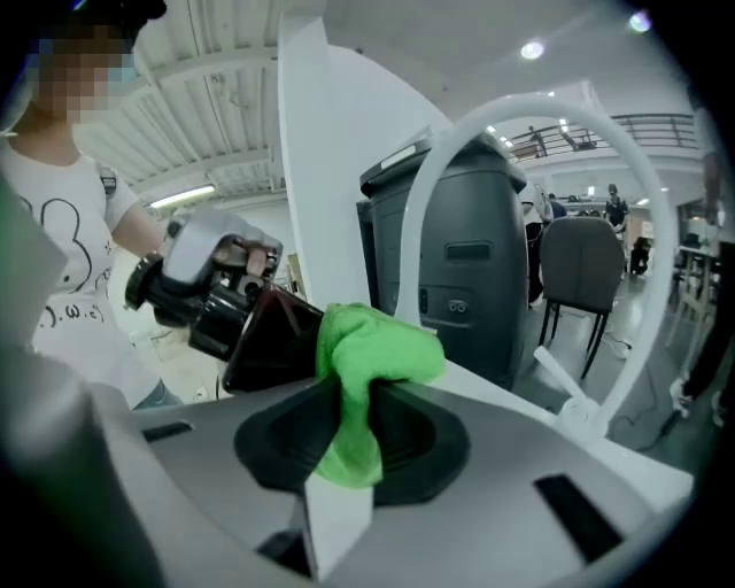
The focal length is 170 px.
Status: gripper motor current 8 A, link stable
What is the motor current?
8 A
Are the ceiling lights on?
Yes, several ceiling lights are on.
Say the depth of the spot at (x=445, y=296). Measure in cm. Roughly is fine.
50 centimetres
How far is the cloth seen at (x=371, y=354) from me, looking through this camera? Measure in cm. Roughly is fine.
10 centimetres
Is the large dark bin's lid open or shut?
The bin's lid looks shut.
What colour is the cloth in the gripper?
Bright green.
